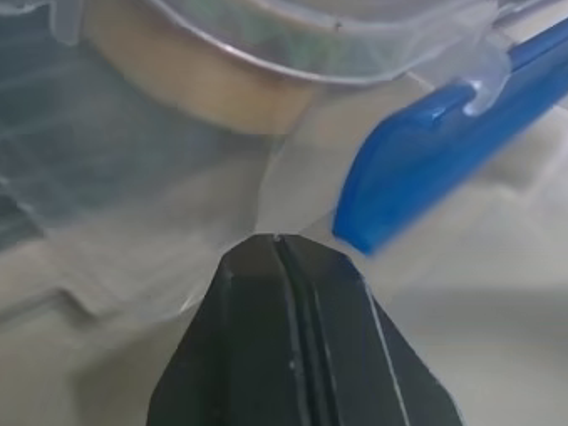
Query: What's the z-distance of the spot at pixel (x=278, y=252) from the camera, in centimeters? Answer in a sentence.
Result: The spot at pixel (x=278, y=252) sits 8.2 centimetres from the camera.
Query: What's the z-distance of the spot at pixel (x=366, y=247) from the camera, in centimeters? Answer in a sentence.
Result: The depth of the spot at pixel (x=366, y=247) is 11.2 centimetres.
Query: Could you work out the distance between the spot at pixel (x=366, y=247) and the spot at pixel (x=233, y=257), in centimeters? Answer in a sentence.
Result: From the spot at pixel (x=366, y=247) to the spot at pixel (x=233, y=257) it is 3.6 centimetres.
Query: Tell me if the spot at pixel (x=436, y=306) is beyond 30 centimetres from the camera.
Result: nope
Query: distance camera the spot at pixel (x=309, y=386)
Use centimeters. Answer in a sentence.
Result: Seen from the camera, the spot at pixel (x=309, y=386) lies at a depth of 6.3 centimetres.
